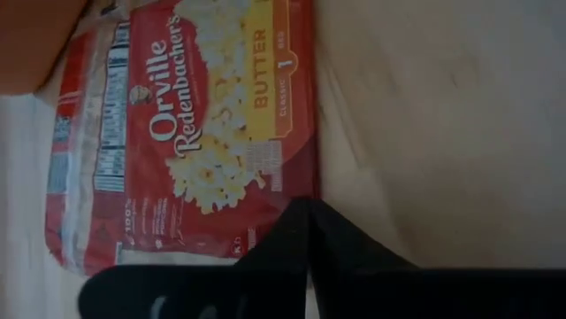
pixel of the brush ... no brush in this image
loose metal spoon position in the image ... can't see any loose metal spoon
label-up bag visible ... yes
